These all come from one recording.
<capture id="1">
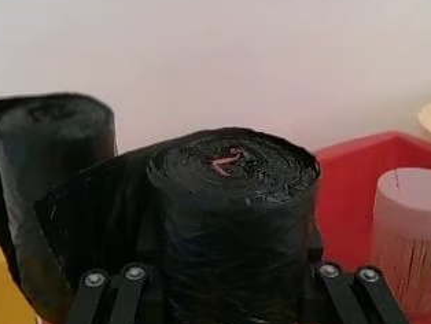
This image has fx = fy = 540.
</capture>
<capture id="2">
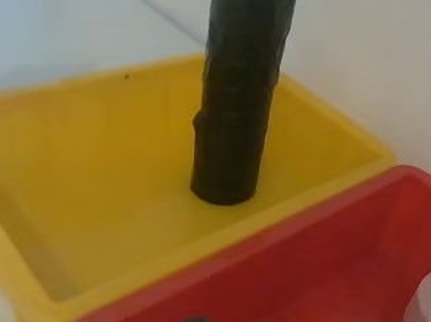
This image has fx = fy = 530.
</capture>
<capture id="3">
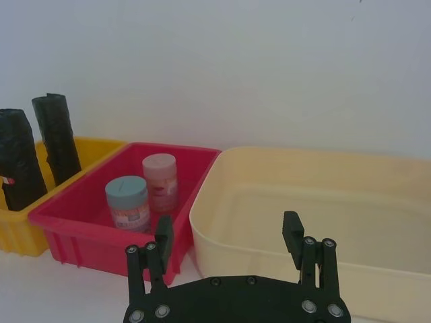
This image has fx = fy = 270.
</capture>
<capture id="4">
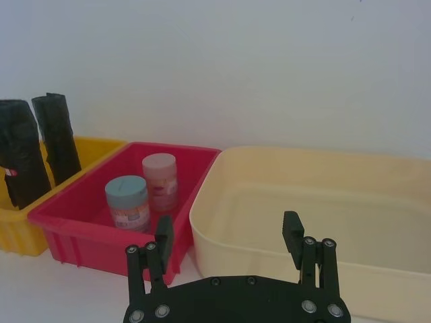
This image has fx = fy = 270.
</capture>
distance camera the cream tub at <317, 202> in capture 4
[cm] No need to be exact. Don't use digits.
Forty-three centimetres.
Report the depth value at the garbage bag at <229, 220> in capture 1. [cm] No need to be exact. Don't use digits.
Fourteen centimetres.
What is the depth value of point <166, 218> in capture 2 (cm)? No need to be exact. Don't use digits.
Thirty-seven centimetres.
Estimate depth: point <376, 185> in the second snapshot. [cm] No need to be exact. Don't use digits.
Thirty-one centimetres.
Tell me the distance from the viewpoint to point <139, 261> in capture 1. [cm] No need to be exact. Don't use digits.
Sixteen centimetres.
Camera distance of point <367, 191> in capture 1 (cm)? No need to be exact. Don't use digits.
Forty-four centimetres.
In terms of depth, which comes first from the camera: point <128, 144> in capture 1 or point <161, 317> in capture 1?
Point <161, 317> in capture 1.
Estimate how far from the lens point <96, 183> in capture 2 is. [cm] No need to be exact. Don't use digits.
Thirty-nine centimetres.
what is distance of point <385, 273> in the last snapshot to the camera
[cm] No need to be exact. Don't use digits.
Twenty-two centimetres.
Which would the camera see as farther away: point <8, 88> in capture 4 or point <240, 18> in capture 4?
Point <8, 88> in capture 4.
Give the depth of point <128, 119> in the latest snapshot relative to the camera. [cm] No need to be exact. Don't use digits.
Fifty-five centimetres.
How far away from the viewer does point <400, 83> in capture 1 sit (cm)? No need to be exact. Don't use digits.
Fifty-three centimetres.
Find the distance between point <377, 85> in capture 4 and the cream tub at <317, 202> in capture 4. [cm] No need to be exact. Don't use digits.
Twenty-one centimetres.
